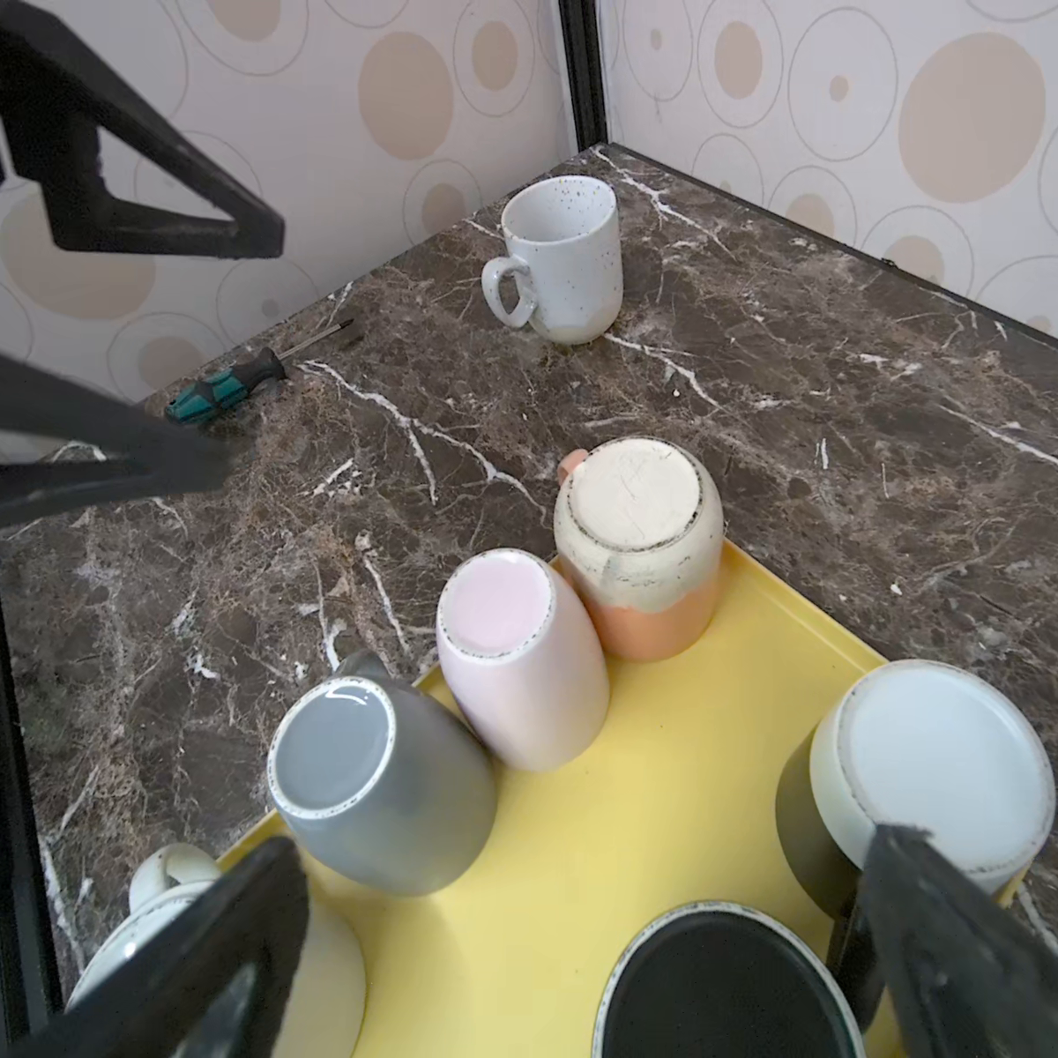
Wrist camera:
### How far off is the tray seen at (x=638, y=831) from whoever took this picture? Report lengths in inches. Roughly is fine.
Approx. 12 inches.

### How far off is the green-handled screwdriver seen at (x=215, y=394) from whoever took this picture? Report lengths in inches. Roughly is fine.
Approx. 20 inches.

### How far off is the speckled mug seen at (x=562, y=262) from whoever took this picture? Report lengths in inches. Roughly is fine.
Approx. 17 inches.

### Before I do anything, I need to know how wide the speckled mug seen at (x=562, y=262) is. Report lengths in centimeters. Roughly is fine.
Approx. 10 centimeters.

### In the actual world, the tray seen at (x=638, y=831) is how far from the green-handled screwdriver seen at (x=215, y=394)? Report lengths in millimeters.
Approx. 473 millimeters.

